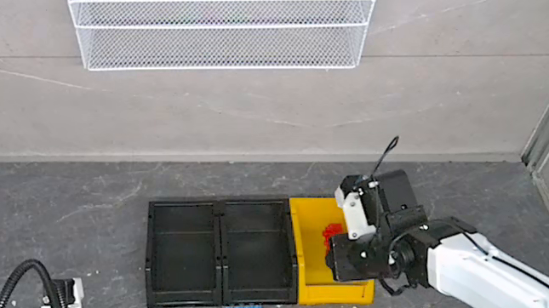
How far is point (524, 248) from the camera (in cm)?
110.4
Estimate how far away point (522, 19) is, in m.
1.04
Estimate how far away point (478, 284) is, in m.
0.61
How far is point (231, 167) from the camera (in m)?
1.22
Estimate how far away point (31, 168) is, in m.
1.22
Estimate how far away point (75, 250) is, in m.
1.10
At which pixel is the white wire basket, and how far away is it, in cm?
(317, 21), 95.8 cm
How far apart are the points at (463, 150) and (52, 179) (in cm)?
83.1
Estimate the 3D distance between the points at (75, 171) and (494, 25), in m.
0.80
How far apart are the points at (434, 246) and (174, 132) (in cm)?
66.2
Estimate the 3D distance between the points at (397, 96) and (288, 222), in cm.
34.3
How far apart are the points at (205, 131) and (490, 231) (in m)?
0.56
